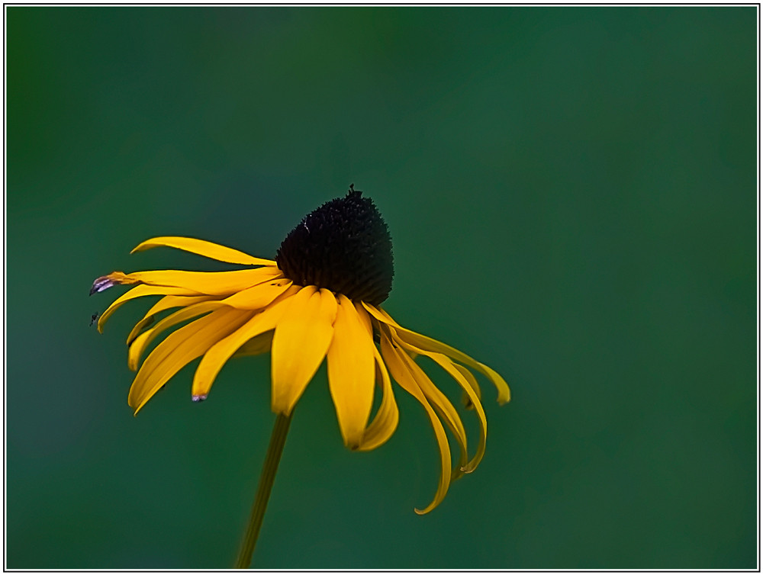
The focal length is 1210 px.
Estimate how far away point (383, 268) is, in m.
0.20
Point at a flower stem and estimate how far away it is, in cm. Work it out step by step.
Location: (263, 489)
Opposite edges: (242, 567), (292, 412)
Span in the image = √((292 − 242)² + (567 − 412)²) = 163 px
Real span ≈ 2.3 cm
Depth = focal length × real span / span in the image = 1210 × 2.3 / 163 = 17.1 cm
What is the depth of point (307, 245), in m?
0.20
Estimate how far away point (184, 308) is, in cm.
19.4
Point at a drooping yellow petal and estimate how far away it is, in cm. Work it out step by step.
Location: (437, 426)
Opposite edges: (382, 330), (446, 492)
Span in the image = √((446 − 382)² + (492 − 330)²) = 174 px
Real span ≈ 2.7 cm
Depth = focal length × real span / span in the image = 1210 × 2.7 / 174 = 18.8 cm
